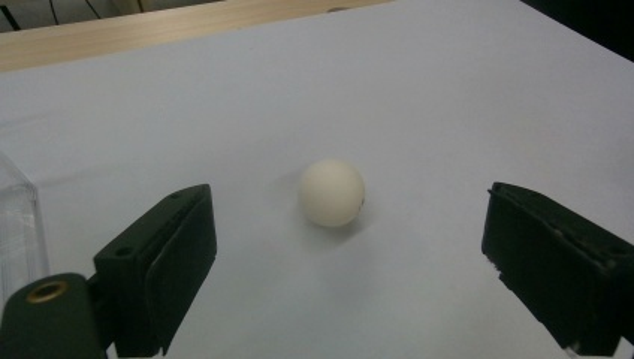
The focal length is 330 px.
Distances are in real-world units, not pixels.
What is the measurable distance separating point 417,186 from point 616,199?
0.158m

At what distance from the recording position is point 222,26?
36.1cm

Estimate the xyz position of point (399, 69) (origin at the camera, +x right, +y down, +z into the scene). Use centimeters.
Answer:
(8.1, -10.7, 31.6)

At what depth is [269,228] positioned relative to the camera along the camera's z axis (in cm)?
19.6

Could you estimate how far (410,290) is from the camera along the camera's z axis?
184 millimetres

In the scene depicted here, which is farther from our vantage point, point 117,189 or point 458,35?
point 458,35

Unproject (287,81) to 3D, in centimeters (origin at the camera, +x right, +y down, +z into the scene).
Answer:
(-2.6, -8.5, 28.2)

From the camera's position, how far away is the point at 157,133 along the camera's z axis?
0.229 m

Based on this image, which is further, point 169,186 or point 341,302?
point 169,186

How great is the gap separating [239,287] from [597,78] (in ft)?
1.393

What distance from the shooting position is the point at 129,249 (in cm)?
6.5

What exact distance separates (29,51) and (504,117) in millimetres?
438

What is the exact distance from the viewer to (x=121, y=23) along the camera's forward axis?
1.114 feet

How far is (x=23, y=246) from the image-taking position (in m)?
0.172

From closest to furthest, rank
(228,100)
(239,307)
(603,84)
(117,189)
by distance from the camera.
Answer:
(239,307) < (117,189) < (228,100) < (603,84)

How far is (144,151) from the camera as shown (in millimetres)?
219

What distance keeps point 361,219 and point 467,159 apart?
108 mm

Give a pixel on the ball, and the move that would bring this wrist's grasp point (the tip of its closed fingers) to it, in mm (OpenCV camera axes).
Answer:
(334, 193), offset (0, 0, 63)
